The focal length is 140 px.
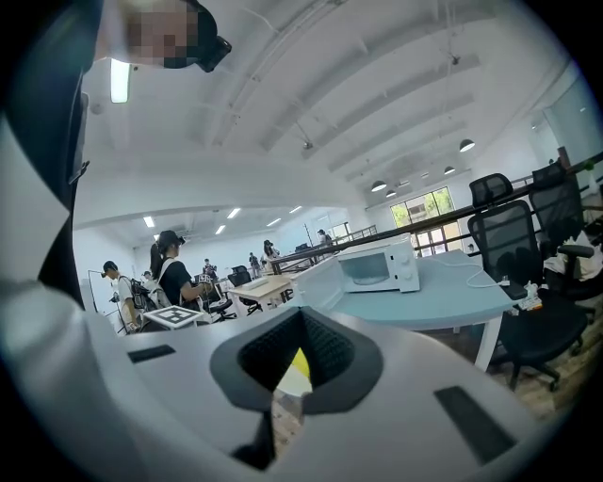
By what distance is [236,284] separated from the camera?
2.49m

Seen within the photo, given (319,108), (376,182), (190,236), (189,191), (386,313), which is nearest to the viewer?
(386,313)

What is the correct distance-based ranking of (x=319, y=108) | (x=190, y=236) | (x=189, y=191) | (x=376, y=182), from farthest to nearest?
(x=190, y=236) > (x=376, y=182) > (x=319, y=108) > (x=189, y=191)

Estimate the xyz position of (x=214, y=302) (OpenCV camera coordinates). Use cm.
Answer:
(-191.4, 141.1, 269.5)

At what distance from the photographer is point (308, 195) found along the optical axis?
400.9 centimetres

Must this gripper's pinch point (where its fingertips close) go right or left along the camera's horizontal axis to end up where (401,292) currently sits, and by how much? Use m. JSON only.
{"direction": "right", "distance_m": 0.507}

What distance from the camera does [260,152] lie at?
9.879 feet

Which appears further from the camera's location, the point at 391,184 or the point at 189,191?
the point at 391,184

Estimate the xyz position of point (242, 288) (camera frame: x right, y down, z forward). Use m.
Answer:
(-0.903, 0.768, 2.029)

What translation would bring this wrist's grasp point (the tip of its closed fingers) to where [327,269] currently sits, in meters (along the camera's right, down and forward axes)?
(0.146, 0.115, 0.645)

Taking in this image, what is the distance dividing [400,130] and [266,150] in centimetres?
399.6

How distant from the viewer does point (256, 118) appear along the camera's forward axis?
7.171 ft

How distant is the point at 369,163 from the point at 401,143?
1429 millimetres

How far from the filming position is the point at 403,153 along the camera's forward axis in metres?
4.16

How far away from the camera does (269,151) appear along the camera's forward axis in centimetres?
308.1

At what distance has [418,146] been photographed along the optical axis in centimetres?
372.2

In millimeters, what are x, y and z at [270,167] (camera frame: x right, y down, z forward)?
(-760, -1772, 3279)

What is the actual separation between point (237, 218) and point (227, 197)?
3.16 m

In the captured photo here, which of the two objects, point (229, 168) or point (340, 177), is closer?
point (229, 168)

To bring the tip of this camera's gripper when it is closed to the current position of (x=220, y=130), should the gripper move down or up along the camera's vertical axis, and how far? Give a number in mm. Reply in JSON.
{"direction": "up", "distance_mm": 1925}

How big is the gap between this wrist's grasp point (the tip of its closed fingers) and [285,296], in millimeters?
2662

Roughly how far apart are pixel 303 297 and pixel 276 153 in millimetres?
3826

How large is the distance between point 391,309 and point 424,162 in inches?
270.55

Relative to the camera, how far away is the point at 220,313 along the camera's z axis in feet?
7.89

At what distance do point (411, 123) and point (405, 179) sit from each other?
2.70 m

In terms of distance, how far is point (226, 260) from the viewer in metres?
5.19
